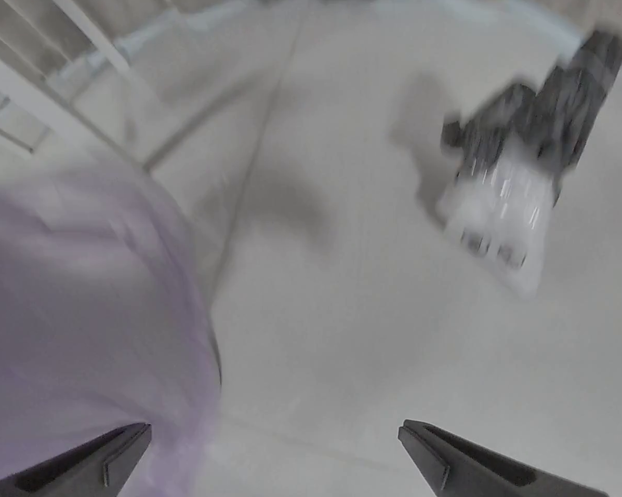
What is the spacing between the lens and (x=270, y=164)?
295mm

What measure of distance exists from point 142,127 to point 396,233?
1.324 feet

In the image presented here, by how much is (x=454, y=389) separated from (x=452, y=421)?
0.027 m

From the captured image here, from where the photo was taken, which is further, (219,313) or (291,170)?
(291,170)

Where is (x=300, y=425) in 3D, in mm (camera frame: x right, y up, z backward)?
(-5, -149, -198)

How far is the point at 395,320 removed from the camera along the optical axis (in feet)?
0.720

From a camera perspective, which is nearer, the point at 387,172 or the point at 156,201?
the point at 387,172

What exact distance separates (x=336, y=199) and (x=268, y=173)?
8.2 centimetres

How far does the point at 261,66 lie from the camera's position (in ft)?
1.203

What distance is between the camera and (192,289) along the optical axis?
0.847 feet

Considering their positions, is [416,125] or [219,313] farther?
[416,125]

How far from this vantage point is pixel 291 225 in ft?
0.870

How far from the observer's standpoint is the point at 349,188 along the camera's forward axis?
10.63 inches

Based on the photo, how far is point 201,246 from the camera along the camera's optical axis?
10.75 inches

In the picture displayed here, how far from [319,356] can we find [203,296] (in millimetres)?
130

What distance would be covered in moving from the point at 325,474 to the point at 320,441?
0.102 ft

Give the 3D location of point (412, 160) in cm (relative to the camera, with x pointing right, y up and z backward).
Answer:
(10.4, 9.1, -27.2)

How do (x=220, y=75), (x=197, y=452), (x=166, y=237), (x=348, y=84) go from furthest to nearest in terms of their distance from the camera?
(x=220, y=75) → (x=348, y=84) → (x=166, y=237) → (x=197, y=452)

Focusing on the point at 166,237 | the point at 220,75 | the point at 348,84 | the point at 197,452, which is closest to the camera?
the point at 197,452

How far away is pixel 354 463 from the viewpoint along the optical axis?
0.591 ft

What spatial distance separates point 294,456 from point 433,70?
466 millimetres

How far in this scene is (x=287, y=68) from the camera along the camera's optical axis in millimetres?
356

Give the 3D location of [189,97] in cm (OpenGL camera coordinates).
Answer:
(-17.7, 23.9, -37.0)
